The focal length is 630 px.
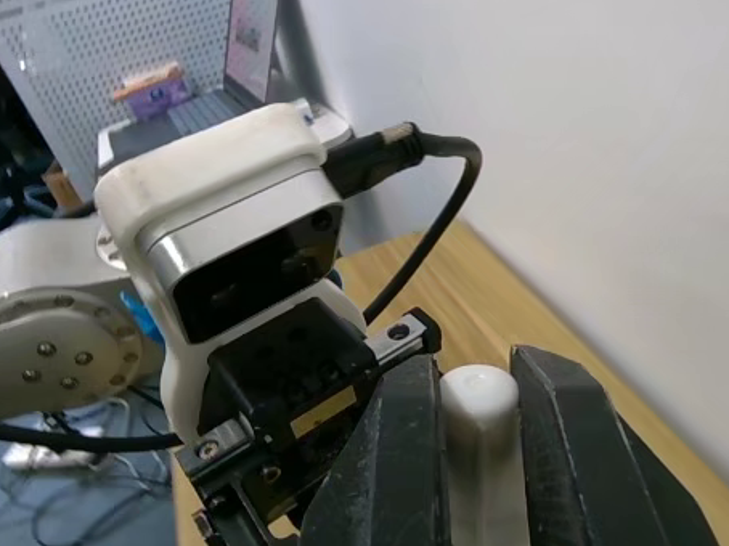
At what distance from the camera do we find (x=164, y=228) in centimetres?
13.0

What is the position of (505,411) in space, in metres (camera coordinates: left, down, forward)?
(-0.021, 0.021, 0.089)

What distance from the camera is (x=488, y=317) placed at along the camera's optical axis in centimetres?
46.7

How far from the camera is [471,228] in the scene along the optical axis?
58.7cm

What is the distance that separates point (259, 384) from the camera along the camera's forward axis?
153mm

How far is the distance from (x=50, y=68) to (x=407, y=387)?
1.321 m

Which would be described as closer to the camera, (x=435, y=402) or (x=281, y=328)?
(x=435, y=402)

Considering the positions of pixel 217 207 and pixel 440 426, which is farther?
pixel 217 207

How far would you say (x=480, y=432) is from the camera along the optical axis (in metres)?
0.089

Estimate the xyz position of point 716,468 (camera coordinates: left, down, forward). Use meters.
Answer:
(-0.199, 0.110, 0.326)

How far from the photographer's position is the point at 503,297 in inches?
19.02

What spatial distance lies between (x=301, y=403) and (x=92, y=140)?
1277 mm

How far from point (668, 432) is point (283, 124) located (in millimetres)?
300

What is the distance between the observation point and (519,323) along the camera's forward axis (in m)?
0.452

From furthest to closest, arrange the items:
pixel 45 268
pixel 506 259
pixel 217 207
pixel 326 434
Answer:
pixel 506 259 → pixel 45 268 → pixel 326 434 → pixel 217 207

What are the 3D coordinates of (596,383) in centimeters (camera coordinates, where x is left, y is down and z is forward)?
(-3.1, 1.5, 8.1)

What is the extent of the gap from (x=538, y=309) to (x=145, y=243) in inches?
14.72

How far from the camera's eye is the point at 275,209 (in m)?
0.133

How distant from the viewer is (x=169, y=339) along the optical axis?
16.2 centimetres

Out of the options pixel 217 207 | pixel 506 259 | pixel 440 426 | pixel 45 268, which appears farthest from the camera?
pixel 506 259

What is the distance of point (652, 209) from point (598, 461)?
0.907 feet

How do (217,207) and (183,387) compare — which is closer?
(217,207)

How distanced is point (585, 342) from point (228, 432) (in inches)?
13.49
